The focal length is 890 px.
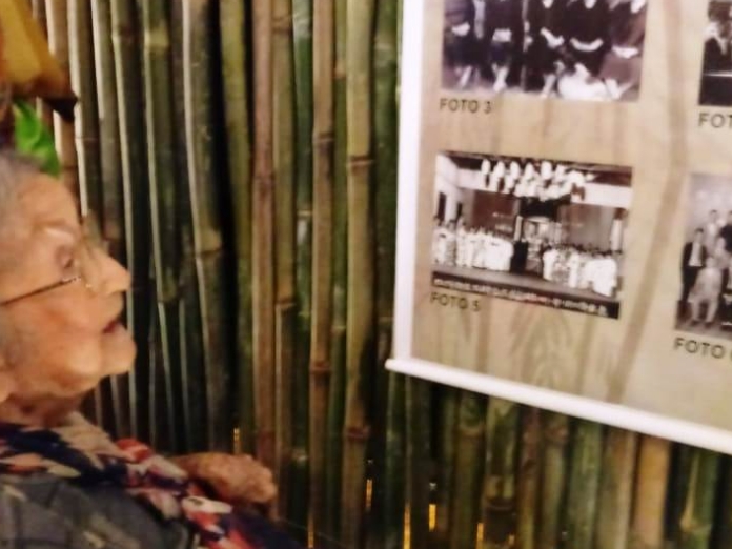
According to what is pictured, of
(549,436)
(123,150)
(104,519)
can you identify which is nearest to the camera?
(104,519)

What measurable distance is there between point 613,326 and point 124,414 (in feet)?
3.79

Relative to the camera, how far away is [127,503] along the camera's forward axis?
1059 mm

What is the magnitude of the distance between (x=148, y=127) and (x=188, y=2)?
258mm

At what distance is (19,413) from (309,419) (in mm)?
715

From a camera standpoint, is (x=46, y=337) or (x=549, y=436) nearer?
(x=46, y=337)

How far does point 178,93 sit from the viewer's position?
167 centimetres

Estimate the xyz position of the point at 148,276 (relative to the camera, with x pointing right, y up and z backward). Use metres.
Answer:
(-0.45, 0.00, -1.84)

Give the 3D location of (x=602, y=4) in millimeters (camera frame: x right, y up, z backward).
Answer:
(324, 371, -1217)

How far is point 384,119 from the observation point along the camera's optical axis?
4.82 feet

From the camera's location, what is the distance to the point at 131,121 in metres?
1.72

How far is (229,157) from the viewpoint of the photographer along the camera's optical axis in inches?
65.1

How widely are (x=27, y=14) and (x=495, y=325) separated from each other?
921 mm

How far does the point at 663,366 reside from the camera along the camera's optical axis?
1286 millimetres

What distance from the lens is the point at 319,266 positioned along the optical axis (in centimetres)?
160

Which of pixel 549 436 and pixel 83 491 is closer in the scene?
pixel 83 491

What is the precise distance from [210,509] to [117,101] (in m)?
0.89

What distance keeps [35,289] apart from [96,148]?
860 millimetres

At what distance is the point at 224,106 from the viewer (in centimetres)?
164

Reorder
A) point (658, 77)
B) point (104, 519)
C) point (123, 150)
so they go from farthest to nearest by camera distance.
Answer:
point (123, 150) > point (658, 77) > point (104, 519)

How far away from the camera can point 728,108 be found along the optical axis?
45.8 inches

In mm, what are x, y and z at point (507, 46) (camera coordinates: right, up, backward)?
(207, 334, -1298)

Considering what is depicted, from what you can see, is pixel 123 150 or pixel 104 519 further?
pixel 123 150
